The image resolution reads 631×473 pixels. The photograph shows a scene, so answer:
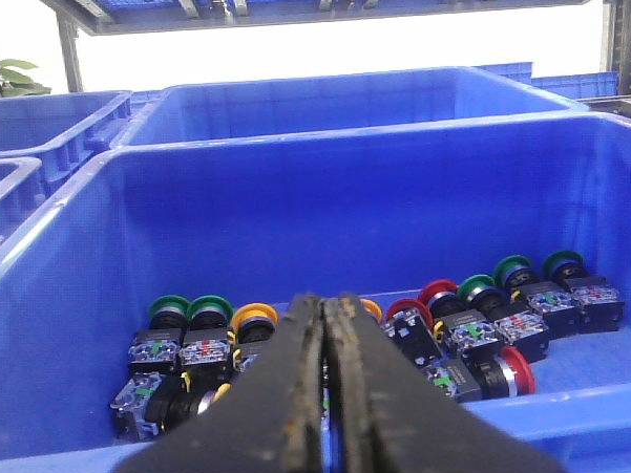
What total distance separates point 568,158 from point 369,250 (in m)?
0.190

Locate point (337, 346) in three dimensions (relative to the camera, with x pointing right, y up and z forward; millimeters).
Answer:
(4, -21, 101)

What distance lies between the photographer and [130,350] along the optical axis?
388 mm

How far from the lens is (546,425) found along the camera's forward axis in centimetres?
16.1

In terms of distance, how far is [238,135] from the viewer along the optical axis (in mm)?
736

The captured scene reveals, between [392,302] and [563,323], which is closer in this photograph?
[563,323]

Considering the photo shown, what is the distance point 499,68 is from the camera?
146.2 centimetres

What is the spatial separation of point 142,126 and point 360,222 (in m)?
0.241

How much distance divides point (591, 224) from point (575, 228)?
0.050 feet

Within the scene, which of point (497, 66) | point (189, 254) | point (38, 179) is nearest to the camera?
point (38, 179)

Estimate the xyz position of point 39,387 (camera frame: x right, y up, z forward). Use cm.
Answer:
(-13.6, -7.4, 26.1)

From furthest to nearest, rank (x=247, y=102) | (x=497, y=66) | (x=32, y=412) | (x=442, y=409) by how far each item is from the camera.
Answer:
(x=497, y=66) → (x=247, y=102) → (x=32, y=412) → (x=442, y=409)

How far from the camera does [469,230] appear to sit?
464 millimetres

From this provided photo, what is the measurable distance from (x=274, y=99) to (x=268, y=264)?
341 mm

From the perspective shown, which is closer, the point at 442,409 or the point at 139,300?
the point at 442,409

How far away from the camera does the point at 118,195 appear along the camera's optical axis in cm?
40.2

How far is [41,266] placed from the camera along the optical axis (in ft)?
0.904

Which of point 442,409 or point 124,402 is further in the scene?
point 124,402

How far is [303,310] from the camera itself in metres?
0.114

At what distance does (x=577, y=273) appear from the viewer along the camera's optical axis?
44.8 centimetres

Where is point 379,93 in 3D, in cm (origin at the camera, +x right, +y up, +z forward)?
(9.2, 20.6, 73.1)

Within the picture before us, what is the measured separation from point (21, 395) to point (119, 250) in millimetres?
165

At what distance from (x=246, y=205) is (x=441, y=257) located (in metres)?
0.184
